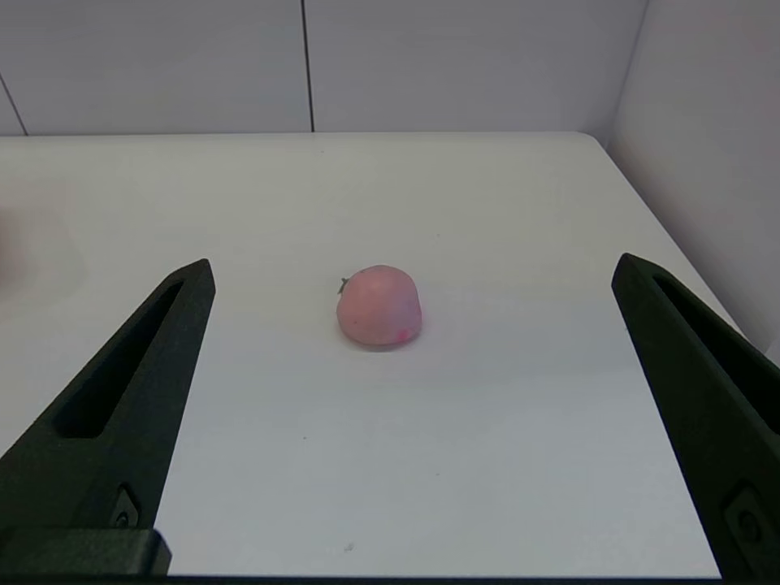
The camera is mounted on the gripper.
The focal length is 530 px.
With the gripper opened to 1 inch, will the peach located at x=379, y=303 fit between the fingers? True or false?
False

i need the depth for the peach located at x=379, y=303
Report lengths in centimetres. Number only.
34.0

